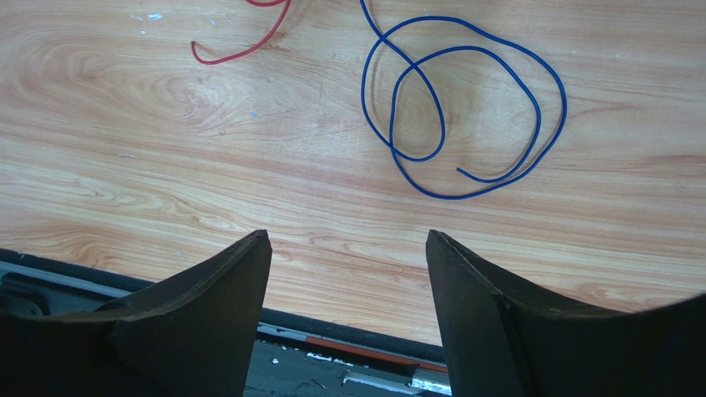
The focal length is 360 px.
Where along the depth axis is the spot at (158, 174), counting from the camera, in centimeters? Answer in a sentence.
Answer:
From where the picture was taken, the spot at (158, 174) is about 25.9 cm away.
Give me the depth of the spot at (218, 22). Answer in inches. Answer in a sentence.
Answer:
The range from the camera to the spot at (218, 22) is 8.0 in.
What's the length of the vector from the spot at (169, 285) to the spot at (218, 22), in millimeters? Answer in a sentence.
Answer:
The spot at (169, 285) and the spot at (218, 22) sit about 170 mm from each other.
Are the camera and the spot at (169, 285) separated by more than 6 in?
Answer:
No.
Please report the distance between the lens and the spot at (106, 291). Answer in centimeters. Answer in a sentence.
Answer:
The spot at (106, 291) appears at a camera distance of 33.8 cm.
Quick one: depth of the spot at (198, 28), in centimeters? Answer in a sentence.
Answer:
The range from the camera to the spot at (198, 28) is 20.7 cm.
